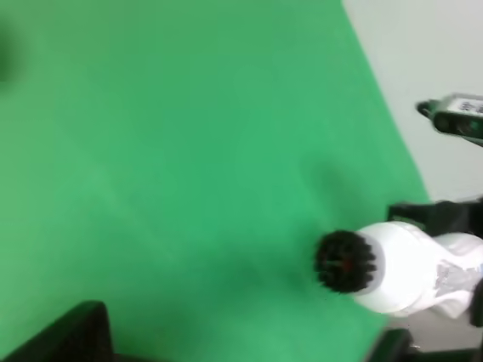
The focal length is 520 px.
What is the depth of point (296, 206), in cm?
59.8
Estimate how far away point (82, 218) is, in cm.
41.5
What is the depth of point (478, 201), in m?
0.347
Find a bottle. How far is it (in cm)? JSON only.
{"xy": [397, 271], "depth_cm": 22.4}
